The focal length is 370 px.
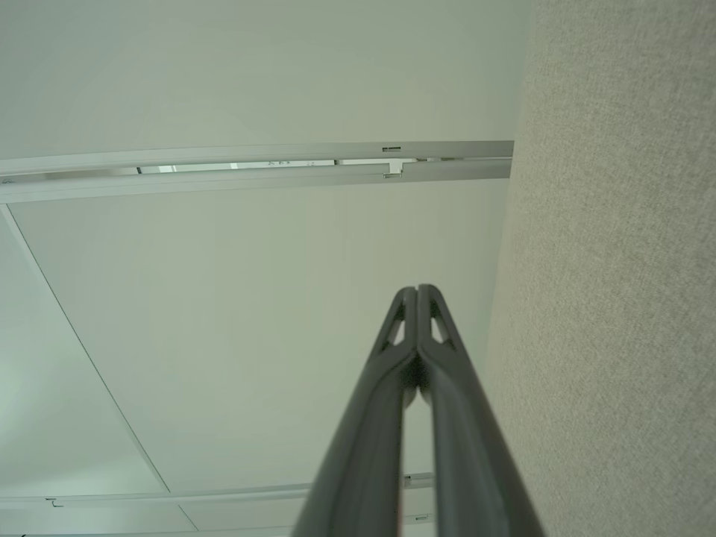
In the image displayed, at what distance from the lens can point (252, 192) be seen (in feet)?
2.229

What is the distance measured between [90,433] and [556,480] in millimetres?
1078

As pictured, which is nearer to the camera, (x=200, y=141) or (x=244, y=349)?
(x=200, y=141)

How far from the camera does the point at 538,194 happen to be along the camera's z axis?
28.6 cm

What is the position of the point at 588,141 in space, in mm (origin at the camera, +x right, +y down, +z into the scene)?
(141, -78, 207)

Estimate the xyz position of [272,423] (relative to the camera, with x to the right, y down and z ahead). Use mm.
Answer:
(-211, 390, 951)

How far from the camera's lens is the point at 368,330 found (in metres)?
0.838

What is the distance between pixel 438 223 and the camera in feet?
2.367

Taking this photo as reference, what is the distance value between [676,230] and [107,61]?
75.7cm

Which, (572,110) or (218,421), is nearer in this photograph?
(572,110)

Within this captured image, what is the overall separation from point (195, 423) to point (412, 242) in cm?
69.0

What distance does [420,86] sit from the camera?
0.608 meters

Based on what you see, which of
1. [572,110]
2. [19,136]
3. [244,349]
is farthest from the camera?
[244,349]

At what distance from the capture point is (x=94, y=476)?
3.378 feet

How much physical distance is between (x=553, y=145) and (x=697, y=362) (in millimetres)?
180

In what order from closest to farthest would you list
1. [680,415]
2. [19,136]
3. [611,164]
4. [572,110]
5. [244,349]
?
[680,415], [611,164], [572,110], [19,136], [244,349]

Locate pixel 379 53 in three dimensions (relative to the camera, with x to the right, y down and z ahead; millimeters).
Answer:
(34, -347, 587)

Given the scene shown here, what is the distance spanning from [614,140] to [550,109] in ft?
0.320

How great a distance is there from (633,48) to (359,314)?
69.5cm

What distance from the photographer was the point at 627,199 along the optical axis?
0.563ft

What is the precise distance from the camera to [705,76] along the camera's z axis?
0.403ft

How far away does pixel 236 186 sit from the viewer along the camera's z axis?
0.670m

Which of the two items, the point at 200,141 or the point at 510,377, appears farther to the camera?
the point at 200,141
